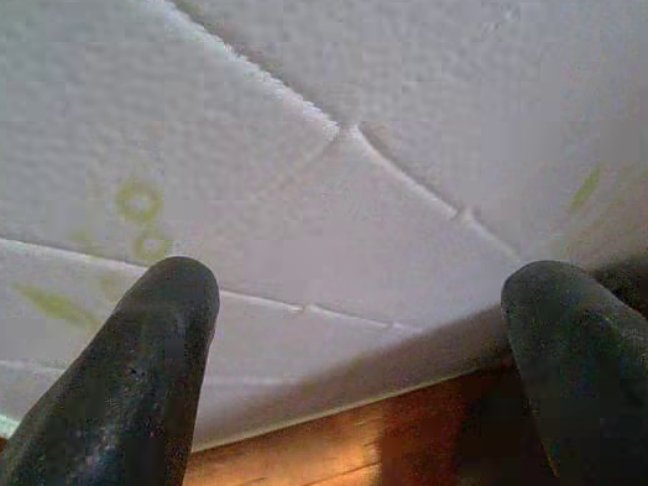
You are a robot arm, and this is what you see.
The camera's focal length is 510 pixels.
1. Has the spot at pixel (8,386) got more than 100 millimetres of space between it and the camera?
yes
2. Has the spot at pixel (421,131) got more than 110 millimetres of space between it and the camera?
yes
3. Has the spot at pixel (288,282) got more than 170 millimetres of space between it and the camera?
yes
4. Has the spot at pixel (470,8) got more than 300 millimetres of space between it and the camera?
no
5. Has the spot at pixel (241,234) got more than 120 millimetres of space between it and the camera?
yes
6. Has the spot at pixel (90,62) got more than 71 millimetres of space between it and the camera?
yes
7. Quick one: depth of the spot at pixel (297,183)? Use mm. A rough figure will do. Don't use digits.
one hundred eighty-four millimetres
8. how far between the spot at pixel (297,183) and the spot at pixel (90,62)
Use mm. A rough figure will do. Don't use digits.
eighty millimetres
